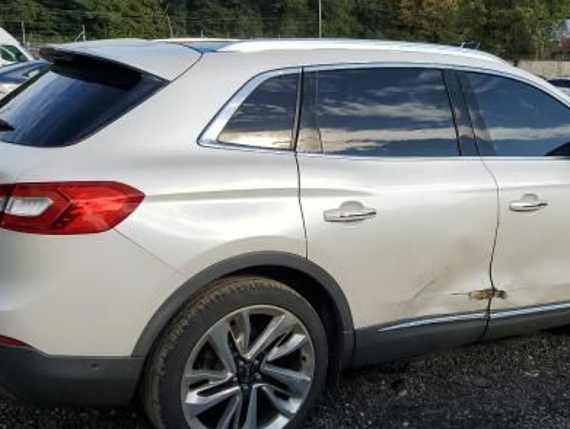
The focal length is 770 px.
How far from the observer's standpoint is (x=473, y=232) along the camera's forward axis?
138 inches

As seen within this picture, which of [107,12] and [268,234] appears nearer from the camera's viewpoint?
[268,234]

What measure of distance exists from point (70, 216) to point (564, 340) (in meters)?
3.12

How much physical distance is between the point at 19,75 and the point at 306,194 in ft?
47.2

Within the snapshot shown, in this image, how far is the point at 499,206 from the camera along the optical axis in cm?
358

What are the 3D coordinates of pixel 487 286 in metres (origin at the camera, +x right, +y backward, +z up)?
(0.97, -3.63, -0.35)

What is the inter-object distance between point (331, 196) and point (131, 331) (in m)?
0.97

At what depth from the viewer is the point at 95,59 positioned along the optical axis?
3.24 meters

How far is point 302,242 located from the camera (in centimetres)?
309

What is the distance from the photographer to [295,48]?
11.2 feet

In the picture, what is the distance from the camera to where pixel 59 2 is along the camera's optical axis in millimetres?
66544

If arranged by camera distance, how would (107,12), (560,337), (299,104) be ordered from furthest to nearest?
(107,12)
(560,337)
(299,104)

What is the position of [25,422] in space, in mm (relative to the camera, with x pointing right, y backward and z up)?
(-1150, -3455, -924)

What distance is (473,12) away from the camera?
53.4 meters

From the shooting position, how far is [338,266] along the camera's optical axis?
10.5 ft

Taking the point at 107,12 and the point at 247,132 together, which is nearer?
the point at 247,132

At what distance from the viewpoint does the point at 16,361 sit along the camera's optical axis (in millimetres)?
2791

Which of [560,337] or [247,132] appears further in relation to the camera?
[560,337]

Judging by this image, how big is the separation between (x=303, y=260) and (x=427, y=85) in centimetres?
113

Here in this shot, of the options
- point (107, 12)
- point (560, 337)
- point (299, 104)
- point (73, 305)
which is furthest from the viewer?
point (107, 12)

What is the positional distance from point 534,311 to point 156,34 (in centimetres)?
6941

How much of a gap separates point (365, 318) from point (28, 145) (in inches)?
60.6

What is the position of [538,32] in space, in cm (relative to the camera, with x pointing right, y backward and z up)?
(1735, -5209, 1241)
